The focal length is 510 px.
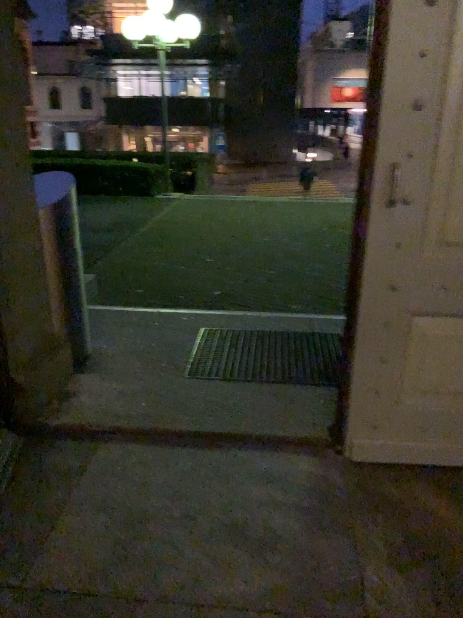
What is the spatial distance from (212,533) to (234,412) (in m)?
0.74

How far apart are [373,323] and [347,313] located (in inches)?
5.5

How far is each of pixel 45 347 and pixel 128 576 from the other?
1.20 m

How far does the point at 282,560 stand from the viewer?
1660 millimetres

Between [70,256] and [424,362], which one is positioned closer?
[424,362]

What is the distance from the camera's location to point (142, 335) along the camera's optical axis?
334 centimetres

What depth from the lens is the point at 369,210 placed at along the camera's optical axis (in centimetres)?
183

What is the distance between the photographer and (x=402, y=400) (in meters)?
2.01

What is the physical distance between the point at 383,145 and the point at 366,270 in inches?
17.3

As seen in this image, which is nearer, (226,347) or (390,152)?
(390,152)

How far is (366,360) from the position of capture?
1990 mm

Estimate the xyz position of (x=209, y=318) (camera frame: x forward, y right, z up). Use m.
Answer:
(3.69, -0.15, -0.12)

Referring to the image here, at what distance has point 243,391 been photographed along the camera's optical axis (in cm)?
265

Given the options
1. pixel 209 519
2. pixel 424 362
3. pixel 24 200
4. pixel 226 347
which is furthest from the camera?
pixel 226 347

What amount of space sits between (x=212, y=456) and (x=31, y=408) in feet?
2.86

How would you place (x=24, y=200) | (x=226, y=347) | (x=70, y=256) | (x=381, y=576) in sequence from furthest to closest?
1. (x=226, y=347)
2. (x=70, y=256)
3. (x=24, y=200)
4. (x=381, y=576)

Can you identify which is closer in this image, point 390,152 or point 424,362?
point 390,152

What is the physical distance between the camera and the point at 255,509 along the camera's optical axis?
187cm

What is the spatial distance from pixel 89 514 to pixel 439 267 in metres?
1.52

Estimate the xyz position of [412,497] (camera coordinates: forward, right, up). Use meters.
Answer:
(1.94, 0.69, -0.73)

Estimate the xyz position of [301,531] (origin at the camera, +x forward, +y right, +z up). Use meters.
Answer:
(1.78, 0.24, -0.79)

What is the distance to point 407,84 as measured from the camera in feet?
5.39

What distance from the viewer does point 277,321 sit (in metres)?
3.59
